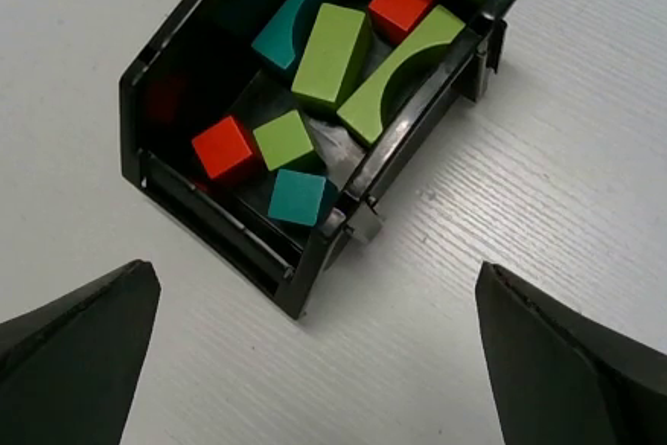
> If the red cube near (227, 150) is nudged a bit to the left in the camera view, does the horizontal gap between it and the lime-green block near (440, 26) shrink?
No.
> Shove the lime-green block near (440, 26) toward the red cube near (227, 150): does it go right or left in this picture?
Left.
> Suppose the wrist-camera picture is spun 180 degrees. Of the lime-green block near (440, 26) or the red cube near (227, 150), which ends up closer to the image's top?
The red cube.
